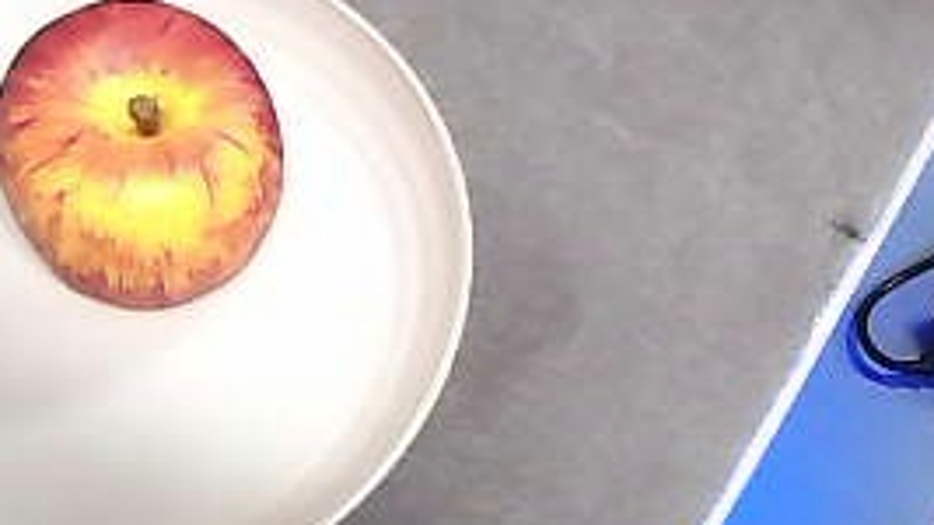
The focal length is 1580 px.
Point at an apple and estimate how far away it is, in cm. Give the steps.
Pixel: (134, 124)
Edge pixels: (70, 12), (207, 288)
Size in pixels = √((207 − 70)² + (288 − 12)²) = 308 px
True size ≈ 7.9 cm
Depth = focal length × true size ÷ size in pixels = 1580 × 7.9 ÷ 308 = 40.5 cm
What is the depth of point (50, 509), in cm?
41.2
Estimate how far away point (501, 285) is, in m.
0.449
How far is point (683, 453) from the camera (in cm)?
43.4
